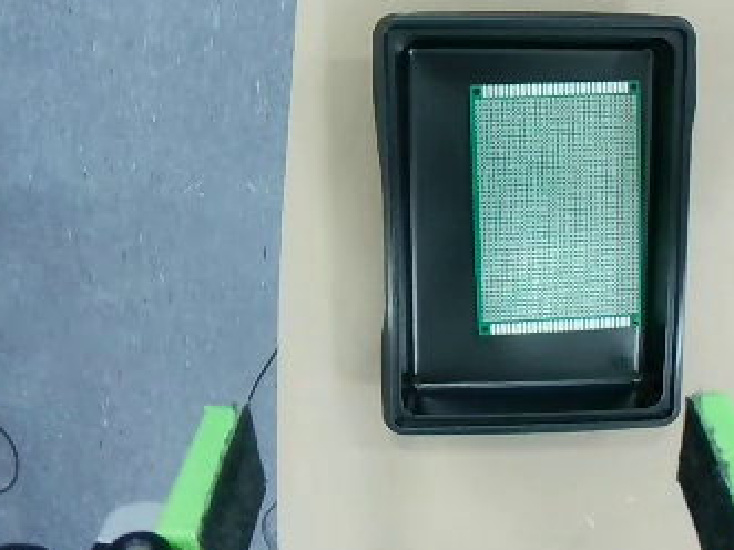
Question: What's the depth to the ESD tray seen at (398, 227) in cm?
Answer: 34 cm

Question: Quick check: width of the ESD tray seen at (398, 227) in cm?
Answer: 13 cm

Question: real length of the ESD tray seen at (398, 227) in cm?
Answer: 19 cm

